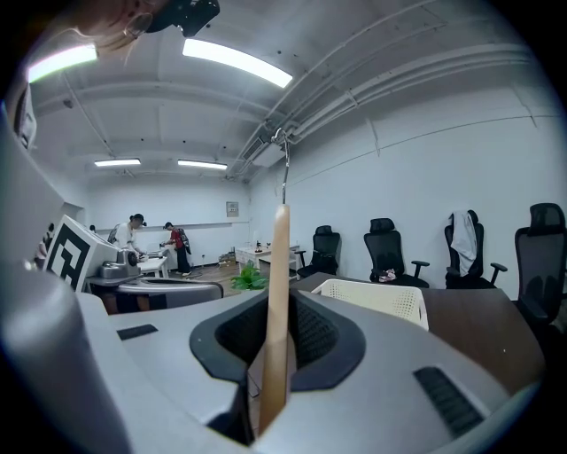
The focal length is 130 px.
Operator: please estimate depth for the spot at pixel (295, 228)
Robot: 307.0 centimeters
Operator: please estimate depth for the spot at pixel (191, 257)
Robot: 374.4 centimeters
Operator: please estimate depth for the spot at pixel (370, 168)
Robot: 169.3 centimeters
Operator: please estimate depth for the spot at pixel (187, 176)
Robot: 361.1 centimeters
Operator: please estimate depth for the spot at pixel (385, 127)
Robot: 139.8 centimeters
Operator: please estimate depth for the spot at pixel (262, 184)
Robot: 418.4 centimeters
